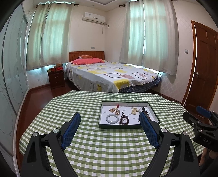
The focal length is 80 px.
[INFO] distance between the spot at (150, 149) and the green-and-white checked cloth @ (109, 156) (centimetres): 18
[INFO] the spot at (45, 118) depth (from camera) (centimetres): 38
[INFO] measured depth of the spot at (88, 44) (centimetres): 251
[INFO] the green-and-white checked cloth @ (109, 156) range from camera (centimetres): 25
